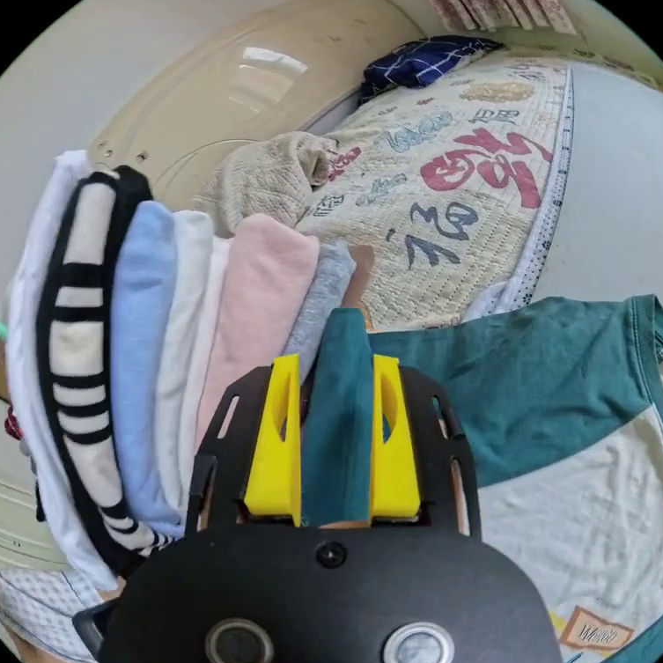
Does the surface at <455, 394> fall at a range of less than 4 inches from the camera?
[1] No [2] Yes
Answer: 1
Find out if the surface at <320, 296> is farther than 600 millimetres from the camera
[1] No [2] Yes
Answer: 1
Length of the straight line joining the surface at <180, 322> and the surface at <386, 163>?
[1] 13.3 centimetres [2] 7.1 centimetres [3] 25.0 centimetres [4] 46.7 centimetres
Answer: 4
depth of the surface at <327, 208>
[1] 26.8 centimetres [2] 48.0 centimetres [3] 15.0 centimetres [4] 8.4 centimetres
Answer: 2
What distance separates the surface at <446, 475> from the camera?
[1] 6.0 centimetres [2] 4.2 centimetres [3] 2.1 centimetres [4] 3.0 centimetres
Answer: 1
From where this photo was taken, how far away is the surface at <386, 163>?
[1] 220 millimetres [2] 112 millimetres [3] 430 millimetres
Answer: 3
